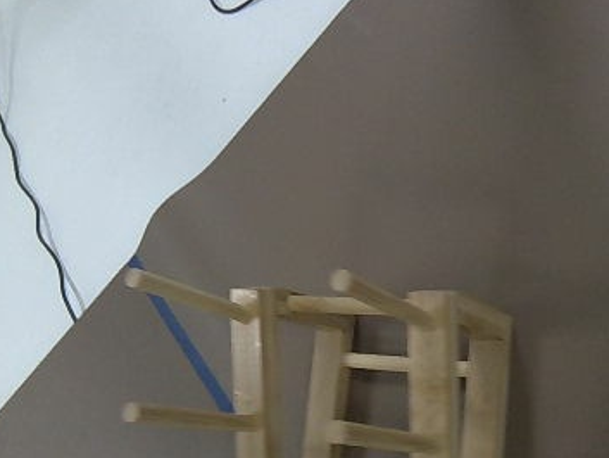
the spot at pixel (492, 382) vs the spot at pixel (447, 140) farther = spot at pixel (447, 140)
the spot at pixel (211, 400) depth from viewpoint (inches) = 21.5
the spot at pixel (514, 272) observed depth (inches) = 17.6
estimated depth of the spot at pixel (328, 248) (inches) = 20.7
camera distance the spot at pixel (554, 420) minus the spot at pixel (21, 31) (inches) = -22.3
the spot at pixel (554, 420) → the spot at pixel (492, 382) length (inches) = 1.5
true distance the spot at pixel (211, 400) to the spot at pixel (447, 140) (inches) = 9.2
